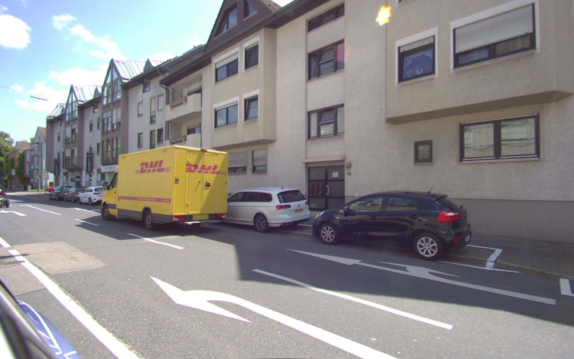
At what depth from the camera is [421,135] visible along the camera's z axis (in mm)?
10730

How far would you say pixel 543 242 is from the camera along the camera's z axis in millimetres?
8010

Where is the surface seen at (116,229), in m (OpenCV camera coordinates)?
(-5.68, 1.71, 10.17)

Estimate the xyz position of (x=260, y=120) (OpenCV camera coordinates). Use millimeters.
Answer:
(-1154, -2899, 15385)

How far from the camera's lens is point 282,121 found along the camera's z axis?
49.6 ft

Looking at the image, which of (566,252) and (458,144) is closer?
(566,252)

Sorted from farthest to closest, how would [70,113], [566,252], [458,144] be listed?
[70,113]
[458,144]
[566,252]

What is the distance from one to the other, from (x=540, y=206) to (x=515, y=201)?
55 cm

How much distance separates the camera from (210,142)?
18.7 m

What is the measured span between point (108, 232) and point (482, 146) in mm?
12318

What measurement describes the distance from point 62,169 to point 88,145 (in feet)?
31.4

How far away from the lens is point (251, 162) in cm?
1677

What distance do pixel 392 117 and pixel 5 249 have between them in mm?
11356

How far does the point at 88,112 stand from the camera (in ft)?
117

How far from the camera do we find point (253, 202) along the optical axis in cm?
1074

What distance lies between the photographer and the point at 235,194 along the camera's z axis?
11.4 m

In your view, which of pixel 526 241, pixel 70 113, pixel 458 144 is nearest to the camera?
pixel 526 241

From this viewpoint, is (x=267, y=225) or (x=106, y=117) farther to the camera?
(x=106, y=117)

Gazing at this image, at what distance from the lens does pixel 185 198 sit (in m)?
9.25

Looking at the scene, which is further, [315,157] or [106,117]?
[106,117]

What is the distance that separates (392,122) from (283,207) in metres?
5.08

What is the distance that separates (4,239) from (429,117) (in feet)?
43.3

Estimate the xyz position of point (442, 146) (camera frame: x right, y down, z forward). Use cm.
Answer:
(527, -103, 987)
